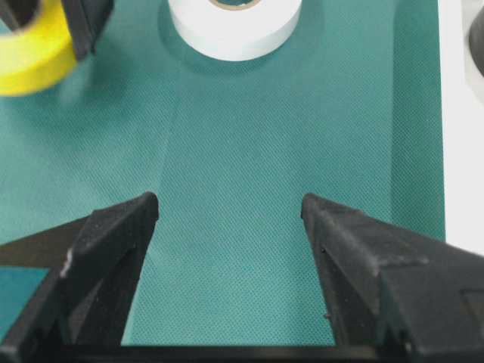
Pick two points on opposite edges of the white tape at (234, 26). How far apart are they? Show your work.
Actual span ≈ 6.5 cm
Edge pixels: (177, 30), (293, 30)
Span in pixels = 293 - 177 = 116 px
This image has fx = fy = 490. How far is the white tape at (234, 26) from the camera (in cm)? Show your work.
Depth = focal length · actual span / span in pixels = 490 · 6.5 / 116 = 27.5 cm
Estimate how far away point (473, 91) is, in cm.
26.7
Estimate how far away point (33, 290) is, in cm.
8.1
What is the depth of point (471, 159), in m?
0.26
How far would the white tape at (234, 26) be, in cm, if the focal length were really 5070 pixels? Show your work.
Depth = focal length · actual span / span in pixels = 5070 · 6.5 / 116 = 284.1 cm
